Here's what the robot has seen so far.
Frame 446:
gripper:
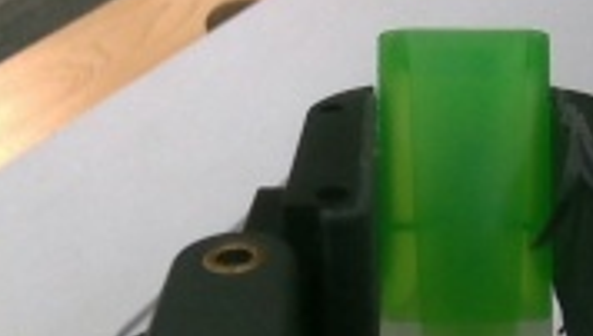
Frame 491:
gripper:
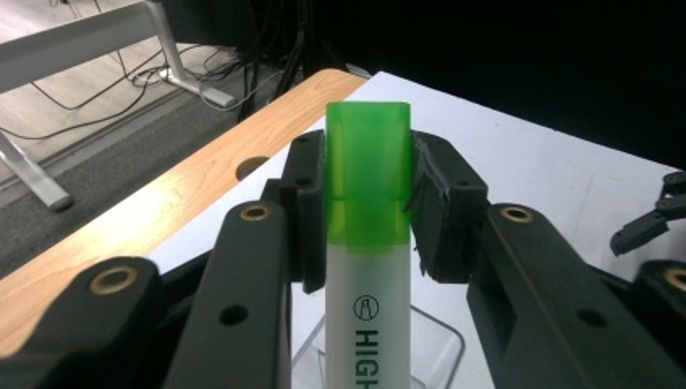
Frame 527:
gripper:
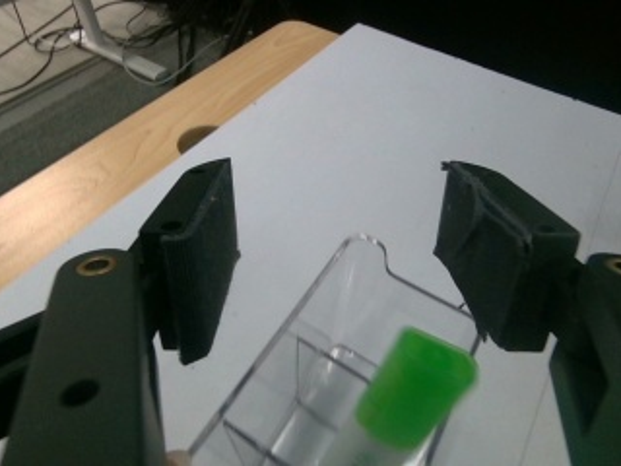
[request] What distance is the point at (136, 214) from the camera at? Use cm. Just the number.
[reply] 30.4
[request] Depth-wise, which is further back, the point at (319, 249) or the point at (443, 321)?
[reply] point at (319, 249)
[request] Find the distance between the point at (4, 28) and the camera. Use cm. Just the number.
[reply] 172.3
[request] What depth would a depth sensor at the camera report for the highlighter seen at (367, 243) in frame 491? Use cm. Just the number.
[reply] 8.5
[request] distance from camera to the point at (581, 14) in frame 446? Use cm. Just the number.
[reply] 42.8
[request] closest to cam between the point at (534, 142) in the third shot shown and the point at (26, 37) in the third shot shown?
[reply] point at (534, 142) in the third shot shown
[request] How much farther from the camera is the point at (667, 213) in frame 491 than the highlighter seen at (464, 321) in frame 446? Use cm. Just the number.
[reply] 17.5
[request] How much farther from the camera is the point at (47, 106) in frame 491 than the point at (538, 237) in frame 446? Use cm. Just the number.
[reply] 148.8
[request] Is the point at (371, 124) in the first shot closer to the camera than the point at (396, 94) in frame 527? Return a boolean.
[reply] true
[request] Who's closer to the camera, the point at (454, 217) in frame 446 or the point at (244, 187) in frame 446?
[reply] point at (454, 217) in frame 446
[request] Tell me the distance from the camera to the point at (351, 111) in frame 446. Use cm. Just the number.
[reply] 9.7
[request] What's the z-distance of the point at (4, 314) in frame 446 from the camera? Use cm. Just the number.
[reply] 32.2
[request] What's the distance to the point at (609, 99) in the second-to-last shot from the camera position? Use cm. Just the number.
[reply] 83.9
